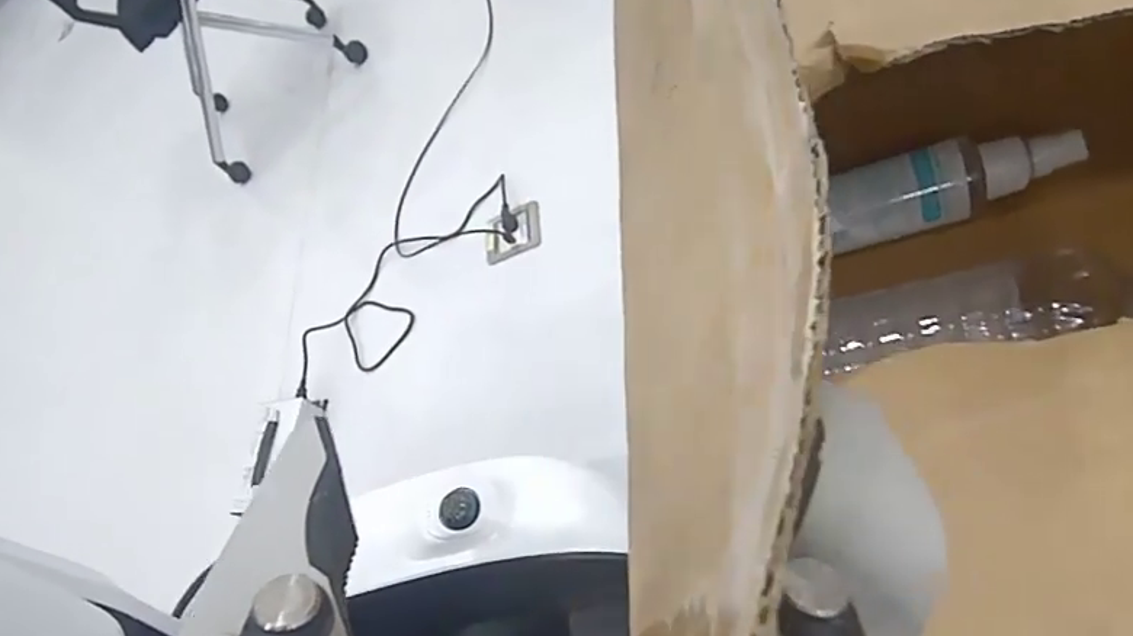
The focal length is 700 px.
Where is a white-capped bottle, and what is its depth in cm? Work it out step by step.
Position in the image: (936, 185)
Edges: (943, 141), (965, 218)
Apparent span = √((965 - 943)² + (218 - 141)²) = 80 px
Physical span ≈ 3.6 cm
Depth = focal length × physical span / apparent span = 700 × 3.6 / 80 = 31.5 cm
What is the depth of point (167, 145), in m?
2.246
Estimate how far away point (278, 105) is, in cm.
203.3
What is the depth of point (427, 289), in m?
1.458
